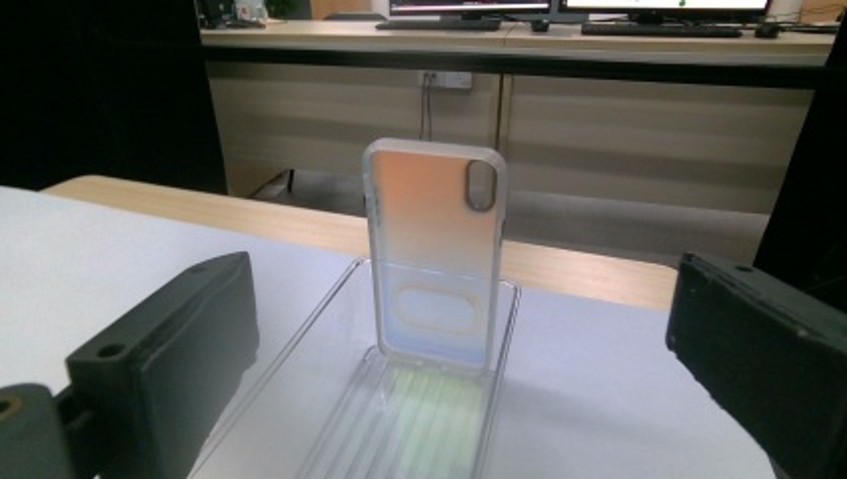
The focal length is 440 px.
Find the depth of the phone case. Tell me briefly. It's about 8.7 in away.
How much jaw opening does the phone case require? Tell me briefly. That'd be about 2.9 in.
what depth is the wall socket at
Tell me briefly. The depth is 54.4 in.
